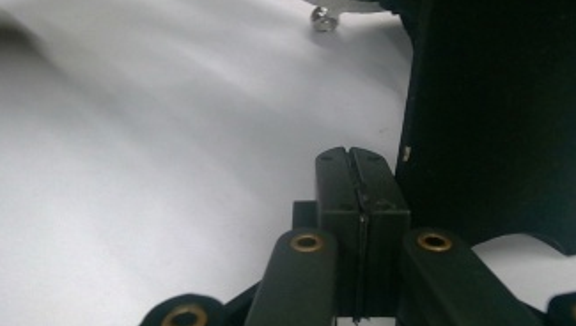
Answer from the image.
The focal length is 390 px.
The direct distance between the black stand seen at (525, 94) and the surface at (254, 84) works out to 10.2 cm.
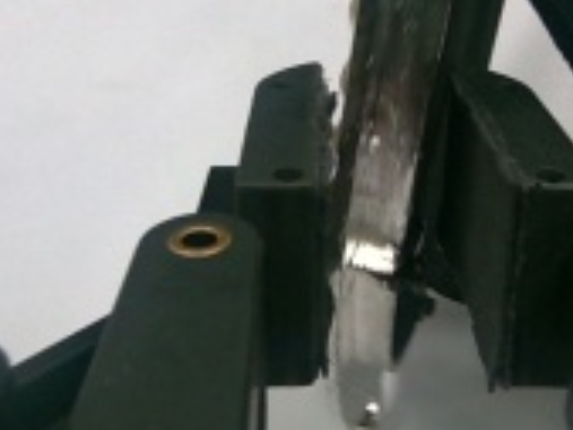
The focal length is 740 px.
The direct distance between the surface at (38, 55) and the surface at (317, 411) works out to 20.6 cm.
